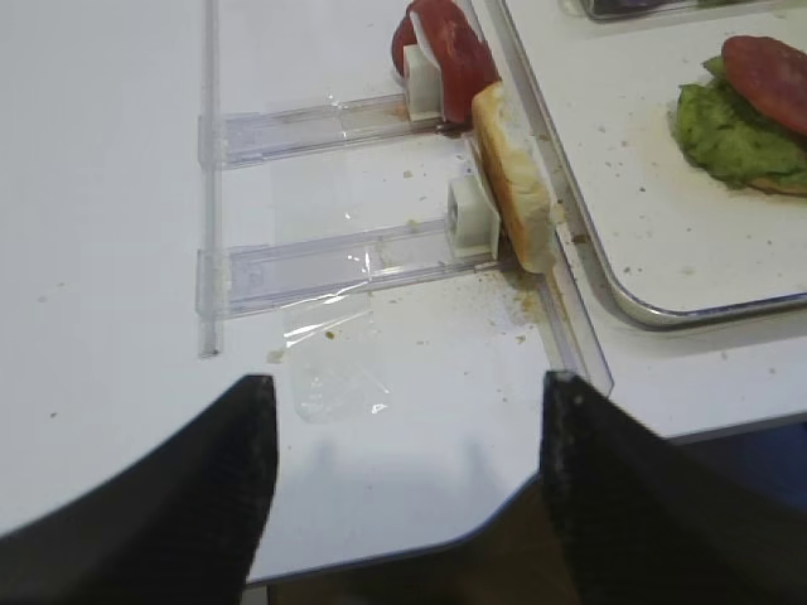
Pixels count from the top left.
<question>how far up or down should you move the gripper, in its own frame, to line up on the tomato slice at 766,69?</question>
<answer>2.0 inches up</answer>
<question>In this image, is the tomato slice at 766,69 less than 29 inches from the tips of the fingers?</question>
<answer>yes</answer>
